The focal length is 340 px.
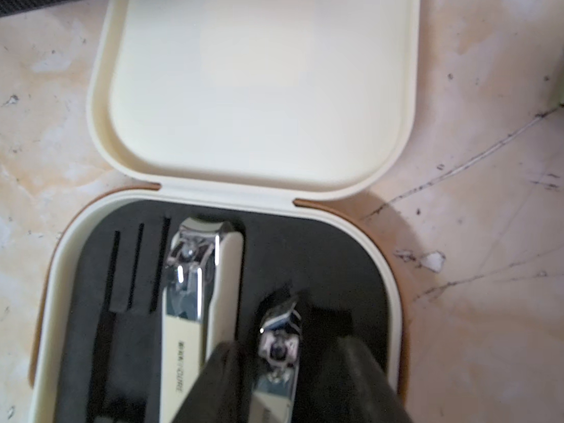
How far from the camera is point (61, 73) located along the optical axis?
13.1 cm

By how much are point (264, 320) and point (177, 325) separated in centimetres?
2.6

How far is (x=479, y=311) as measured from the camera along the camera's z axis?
11.2cm

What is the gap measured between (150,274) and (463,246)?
100 millimetres

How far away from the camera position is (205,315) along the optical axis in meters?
0.10

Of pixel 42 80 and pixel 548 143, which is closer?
pixel 548 143

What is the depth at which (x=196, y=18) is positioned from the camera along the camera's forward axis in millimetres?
123

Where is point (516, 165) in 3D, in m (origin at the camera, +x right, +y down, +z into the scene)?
(0.076, -0.014, 0.111)

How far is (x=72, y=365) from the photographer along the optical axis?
0.11 m

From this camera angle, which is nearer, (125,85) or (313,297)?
(313,297)

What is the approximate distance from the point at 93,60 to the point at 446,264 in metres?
0.15

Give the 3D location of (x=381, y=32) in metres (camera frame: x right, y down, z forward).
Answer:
(0.035, -0.058, 0.116)

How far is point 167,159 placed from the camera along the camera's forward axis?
0.12 m

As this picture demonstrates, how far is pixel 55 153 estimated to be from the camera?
0.428 feet

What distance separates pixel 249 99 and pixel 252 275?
56 millimetres

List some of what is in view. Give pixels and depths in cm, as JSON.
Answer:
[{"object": "large clipper", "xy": [199, 293], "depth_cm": 10.3}, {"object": "smaller clipper", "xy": [278, 352], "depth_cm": 10.3}]

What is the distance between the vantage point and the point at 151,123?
0.12 m
